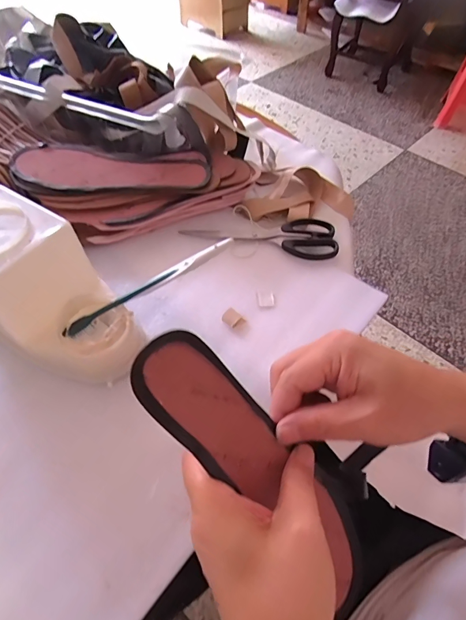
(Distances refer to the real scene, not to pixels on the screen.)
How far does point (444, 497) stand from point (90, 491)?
33.7 cm

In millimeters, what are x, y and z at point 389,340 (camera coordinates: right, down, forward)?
(512, 100, 1194)

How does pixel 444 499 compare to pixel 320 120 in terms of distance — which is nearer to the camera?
pixel 444 499

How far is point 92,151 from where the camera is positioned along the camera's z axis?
19.08 inches

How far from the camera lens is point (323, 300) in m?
0.418

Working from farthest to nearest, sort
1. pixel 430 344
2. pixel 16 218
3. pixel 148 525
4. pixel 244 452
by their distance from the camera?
pixel 430 344 > pixel 16 218 > pixel 148 525 > pixel 244 452

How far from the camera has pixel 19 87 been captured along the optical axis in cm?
51.3

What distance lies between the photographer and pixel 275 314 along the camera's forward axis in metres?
0.407

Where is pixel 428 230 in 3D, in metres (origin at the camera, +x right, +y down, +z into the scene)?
(0.790, -0.320, 1.465)

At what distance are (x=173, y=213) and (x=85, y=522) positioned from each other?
1.142ft

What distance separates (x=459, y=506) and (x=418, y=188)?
1.565 meters

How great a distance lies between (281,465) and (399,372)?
102mm

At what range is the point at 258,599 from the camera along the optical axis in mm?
189

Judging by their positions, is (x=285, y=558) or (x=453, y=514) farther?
(x=453, y=514)

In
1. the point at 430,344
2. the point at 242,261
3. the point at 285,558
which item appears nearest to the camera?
the point at 285,558

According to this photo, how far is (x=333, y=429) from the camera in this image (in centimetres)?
24.2

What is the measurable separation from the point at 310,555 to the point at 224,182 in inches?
16.42

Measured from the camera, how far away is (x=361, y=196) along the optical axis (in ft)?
5.174

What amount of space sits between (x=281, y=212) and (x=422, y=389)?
1.106 ft

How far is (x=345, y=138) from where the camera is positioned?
6.014 ft

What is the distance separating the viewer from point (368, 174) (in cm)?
171.8

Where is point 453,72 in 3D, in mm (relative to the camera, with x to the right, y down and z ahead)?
(1300, -1403, 2127)
